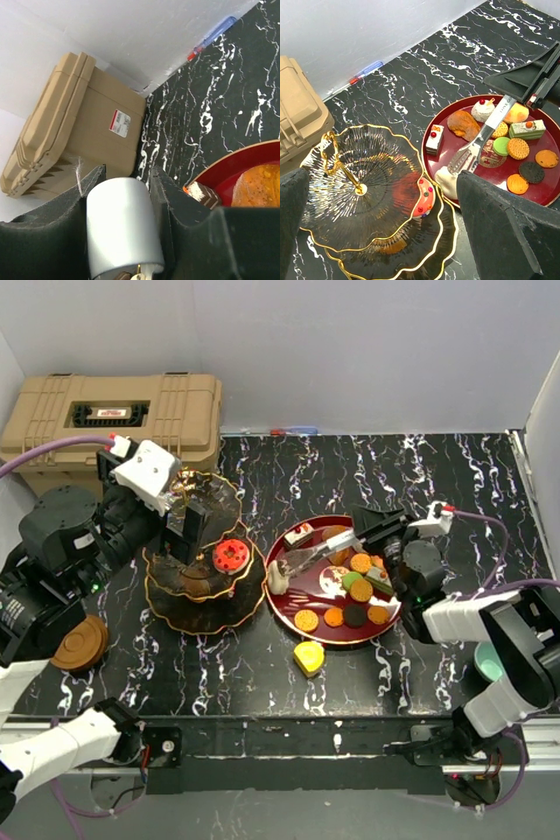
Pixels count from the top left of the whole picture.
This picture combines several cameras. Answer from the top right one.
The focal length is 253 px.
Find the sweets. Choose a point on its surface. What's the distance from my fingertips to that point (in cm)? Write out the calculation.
Where the fingertips would meet: pixel (381, 172), depth ≈ 14.9 cm
Sweets: pixel (518, 149), depth ≈ 54.0 cm
Forward = object depth − fingertip depth = 54.0 − 14.9 = 39.1 cm
Right of the fingertips ≈ 28.8 cm
Down from the fingertips ≈ -0.4 cm
Distance = √(forward² + right² + down²) = √(39.1² + 28.8² + (-0.4)²) = 48.6 cm
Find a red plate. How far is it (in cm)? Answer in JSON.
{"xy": [558, 181], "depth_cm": 50.3}
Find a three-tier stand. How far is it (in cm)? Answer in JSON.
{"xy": [376, 153], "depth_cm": 33.7}
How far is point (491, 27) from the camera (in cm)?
77.1
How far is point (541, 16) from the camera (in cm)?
75.0
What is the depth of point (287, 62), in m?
0.546
